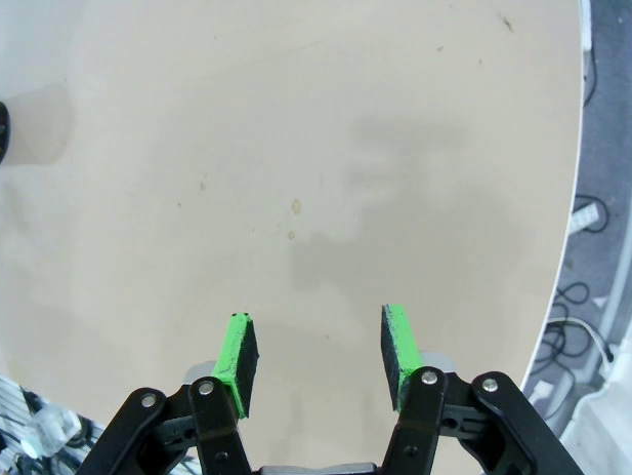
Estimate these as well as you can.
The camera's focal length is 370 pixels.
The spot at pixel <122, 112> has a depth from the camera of 283 millimeters.
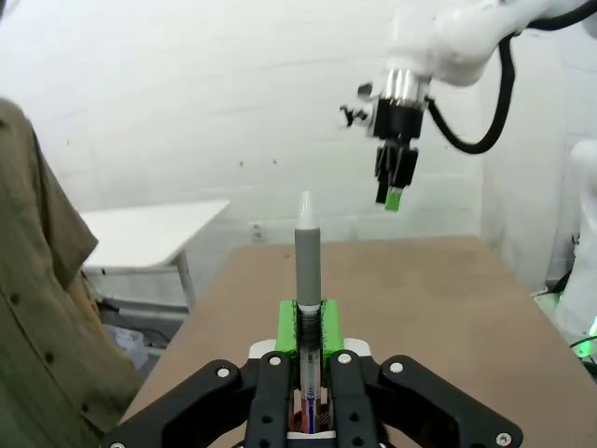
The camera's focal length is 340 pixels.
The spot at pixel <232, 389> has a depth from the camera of 96 millimeters.
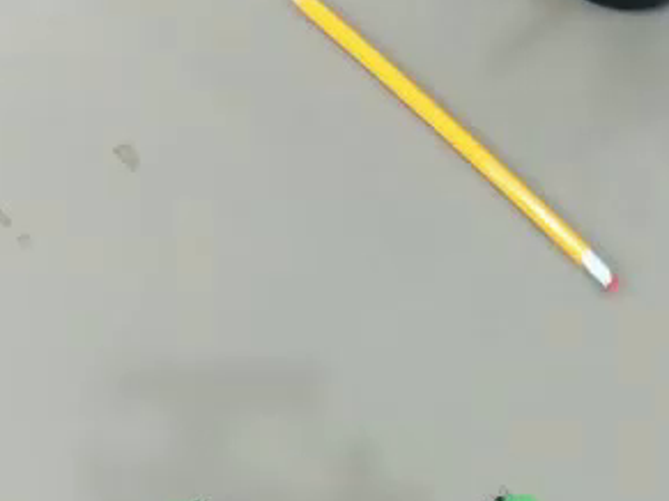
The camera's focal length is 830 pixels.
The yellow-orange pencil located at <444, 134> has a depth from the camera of 321 millimeters.
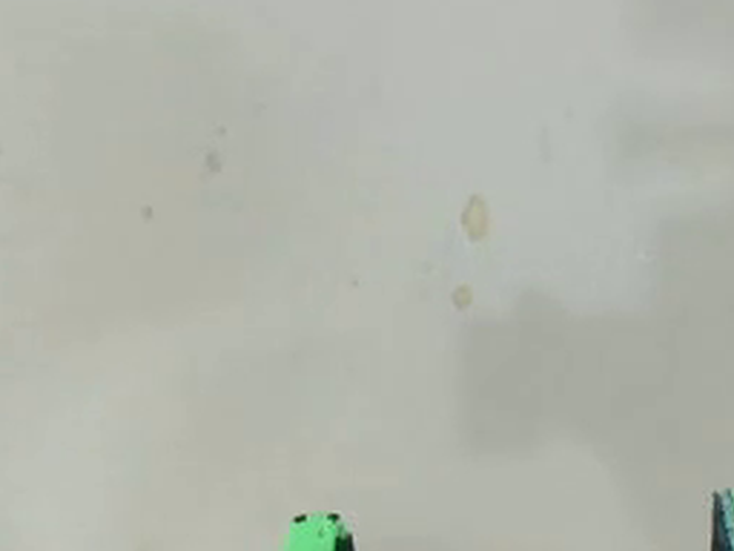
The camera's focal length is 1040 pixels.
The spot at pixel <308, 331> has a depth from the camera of 301 millimeters.
